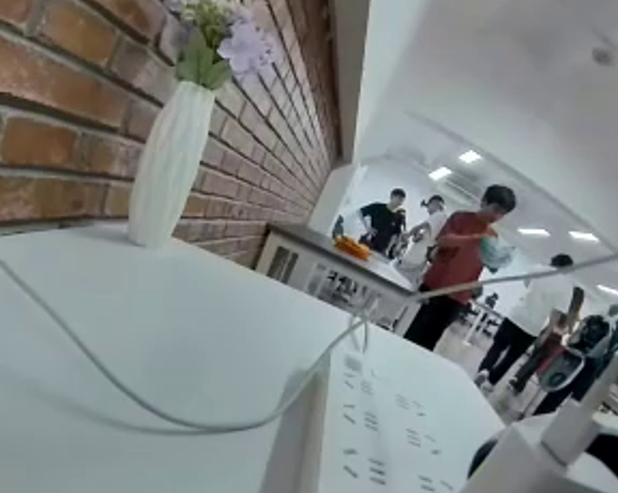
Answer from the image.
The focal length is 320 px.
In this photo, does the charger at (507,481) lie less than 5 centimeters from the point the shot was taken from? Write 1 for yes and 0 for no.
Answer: 0
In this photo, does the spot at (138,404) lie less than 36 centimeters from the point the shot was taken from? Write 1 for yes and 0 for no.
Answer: 1
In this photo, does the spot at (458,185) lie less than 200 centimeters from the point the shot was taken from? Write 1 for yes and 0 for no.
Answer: 0
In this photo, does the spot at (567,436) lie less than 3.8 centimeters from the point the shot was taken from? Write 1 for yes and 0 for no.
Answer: 0
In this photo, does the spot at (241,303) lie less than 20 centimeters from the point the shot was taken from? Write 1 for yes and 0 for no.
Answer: 0
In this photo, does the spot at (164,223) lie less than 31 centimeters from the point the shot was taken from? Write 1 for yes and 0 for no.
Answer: 0
